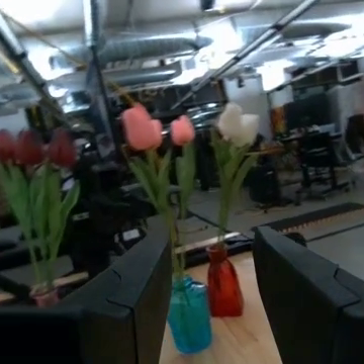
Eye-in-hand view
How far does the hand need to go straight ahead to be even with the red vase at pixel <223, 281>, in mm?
338

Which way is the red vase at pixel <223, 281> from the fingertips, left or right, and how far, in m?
right: 0.051

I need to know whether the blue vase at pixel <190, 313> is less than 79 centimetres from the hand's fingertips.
yes

